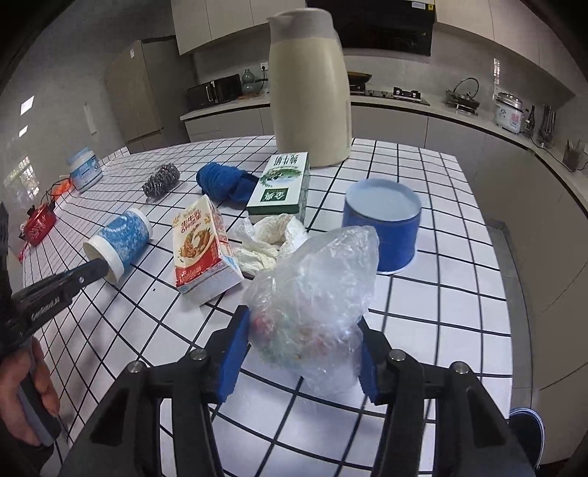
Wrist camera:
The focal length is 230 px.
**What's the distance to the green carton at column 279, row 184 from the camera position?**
9.3 inches

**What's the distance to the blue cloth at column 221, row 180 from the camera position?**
10.4 inches

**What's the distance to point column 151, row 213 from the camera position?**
12.2 inches

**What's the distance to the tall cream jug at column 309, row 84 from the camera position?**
9.4 inches

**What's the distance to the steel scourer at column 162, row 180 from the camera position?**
12.9 inches

